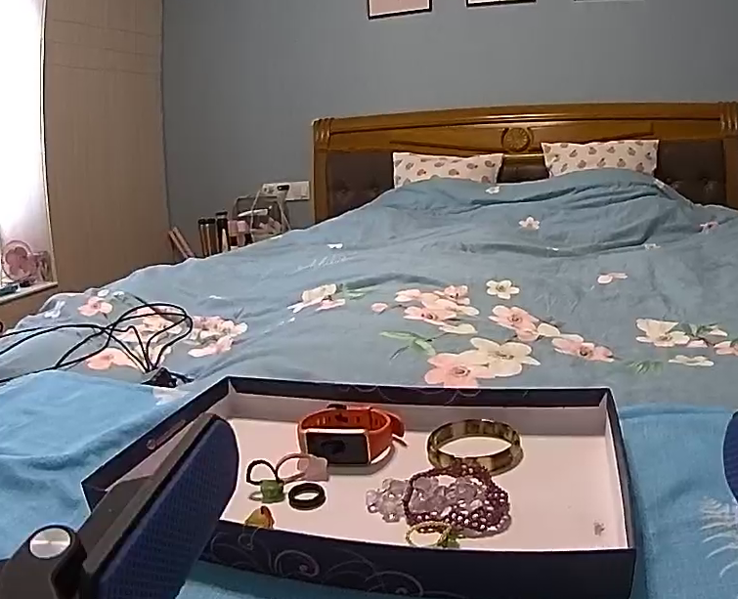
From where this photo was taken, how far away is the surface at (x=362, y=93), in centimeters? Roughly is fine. 254 cm.
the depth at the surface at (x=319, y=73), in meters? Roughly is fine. 2.59 m.
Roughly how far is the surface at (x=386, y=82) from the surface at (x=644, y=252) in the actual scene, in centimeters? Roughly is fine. 155 cm.
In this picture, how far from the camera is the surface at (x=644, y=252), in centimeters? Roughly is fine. 131 cm.
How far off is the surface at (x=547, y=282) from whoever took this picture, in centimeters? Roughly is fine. 110 cm.
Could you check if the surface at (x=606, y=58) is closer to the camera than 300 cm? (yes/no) Yes.
